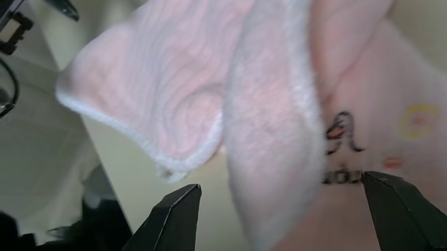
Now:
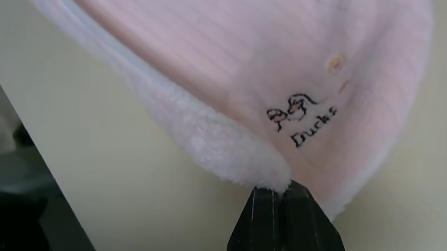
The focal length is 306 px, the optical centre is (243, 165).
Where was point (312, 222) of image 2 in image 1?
on the gripper
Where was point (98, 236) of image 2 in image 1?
out of view
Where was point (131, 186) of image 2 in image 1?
[199, 250]
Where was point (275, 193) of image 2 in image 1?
on the gripper
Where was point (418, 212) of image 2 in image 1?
out of view
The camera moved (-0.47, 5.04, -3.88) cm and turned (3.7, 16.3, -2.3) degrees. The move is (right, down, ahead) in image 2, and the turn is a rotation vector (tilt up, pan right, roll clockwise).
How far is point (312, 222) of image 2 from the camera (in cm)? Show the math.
In image 1: it moves with the camera, so can't triangulate
Depth by eye: about 9.5 cm
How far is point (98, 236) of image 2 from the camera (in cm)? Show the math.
In image 1: out of view, so can't triangulate
Depth by eye: about 21.5 cm
